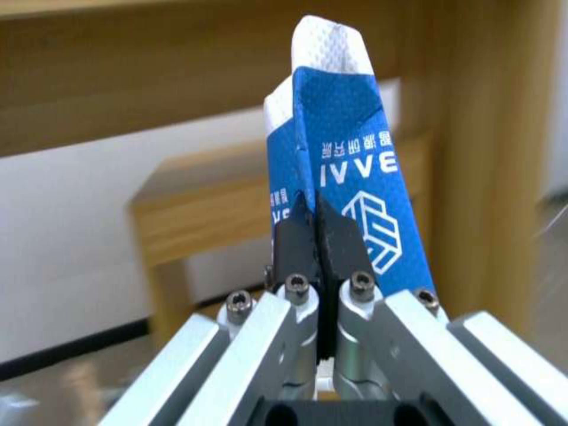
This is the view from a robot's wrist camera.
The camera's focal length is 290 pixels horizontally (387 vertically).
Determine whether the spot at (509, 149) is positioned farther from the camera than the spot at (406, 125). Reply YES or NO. NO
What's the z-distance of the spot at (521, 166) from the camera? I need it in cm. From the look of it, the spot at (521, 166) is 50.1 cm from the camera.
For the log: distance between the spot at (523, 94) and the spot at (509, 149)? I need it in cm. The spot at (509, 149) lies at a distance from the spot at (523, 94) of about 7.3 cm.
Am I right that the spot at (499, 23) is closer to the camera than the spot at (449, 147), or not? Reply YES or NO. YES
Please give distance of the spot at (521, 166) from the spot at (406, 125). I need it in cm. Measured in 3D, the distance from the spot at (521, 166) to the spot at (406, 125) is 33.2 cm.
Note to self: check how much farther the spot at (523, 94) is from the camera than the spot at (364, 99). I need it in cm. The depth gap between the spot at (364, 99) and the farther spot at (523, 94) is 32.6 cm.
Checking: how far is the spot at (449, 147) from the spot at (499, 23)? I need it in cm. The distance from the spot at (449, 147) to the spot at (499, 23) is 20.8 cm.
